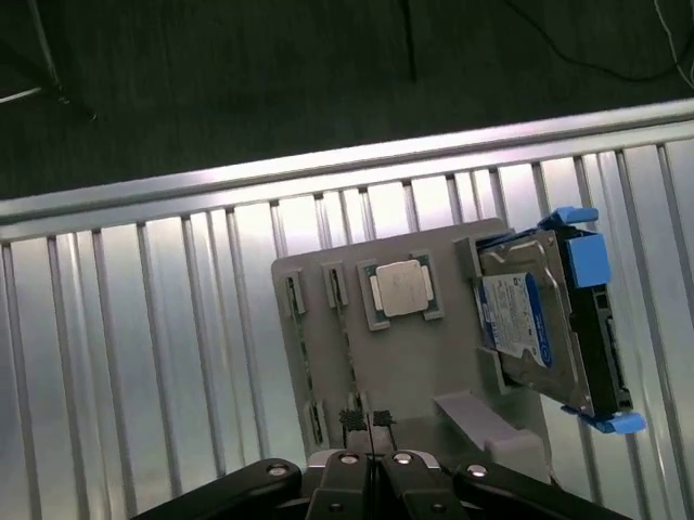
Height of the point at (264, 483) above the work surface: 27.9 cm
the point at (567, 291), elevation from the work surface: 15.7 cm
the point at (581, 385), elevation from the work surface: 15.2 cm
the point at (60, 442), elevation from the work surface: 0.0 cm
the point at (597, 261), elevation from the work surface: 16.1 cm
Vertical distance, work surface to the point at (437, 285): 2.2 cm
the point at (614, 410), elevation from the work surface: 15.7 cm
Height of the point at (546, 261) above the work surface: 14.4 cm
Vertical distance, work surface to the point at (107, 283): 0.0 cm
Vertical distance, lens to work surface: 37.7 cm
